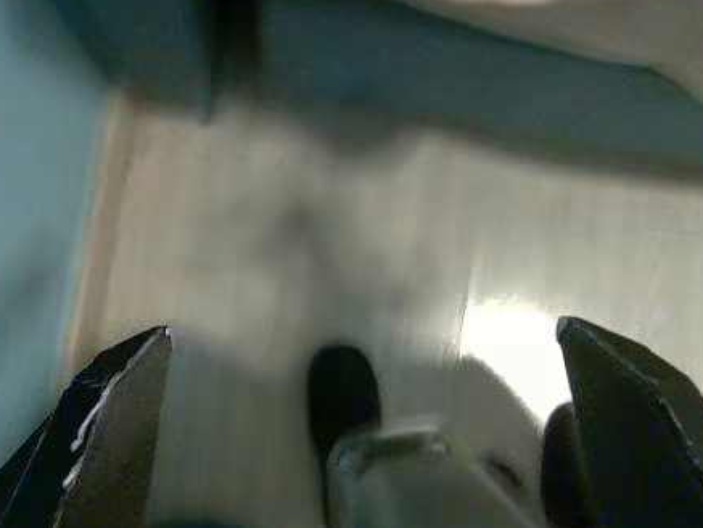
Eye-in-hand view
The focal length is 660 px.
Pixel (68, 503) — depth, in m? 0.071 metres
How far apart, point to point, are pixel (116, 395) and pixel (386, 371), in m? 0.592 metres
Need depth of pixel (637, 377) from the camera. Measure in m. 0.092 metres
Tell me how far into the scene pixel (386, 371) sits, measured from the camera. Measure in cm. 66.8 centimetres
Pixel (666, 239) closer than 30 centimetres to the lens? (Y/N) N
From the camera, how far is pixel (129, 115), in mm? 611 millimetres
